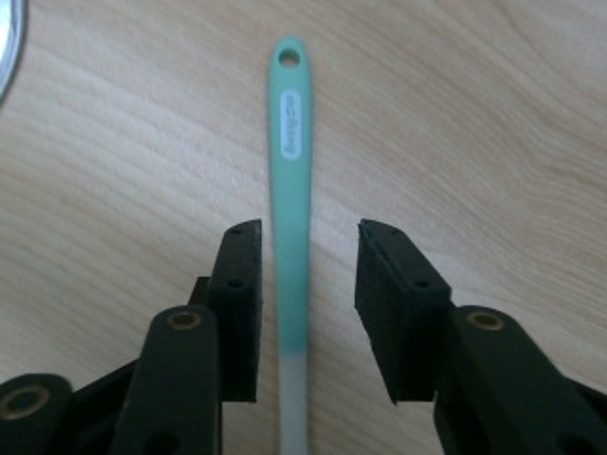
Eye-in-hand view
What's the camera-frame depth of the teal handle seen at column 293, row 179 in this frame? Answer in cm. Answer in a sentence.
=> That's 14.2 cm.
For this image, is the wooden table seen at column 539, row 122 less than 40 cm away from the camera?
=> yes
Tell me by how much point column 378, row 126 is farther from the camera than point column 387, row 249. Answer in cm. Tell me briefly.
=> Roughly 6.1 cm.
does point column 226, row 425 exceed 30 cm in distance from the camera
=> no
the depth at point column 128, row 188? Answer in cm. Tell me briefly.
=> Looks like 13.9 cm.
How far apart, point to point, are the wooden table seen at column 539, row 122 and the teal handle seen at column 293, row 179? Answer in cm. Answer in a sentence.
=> That's roughly 9.4 cm.
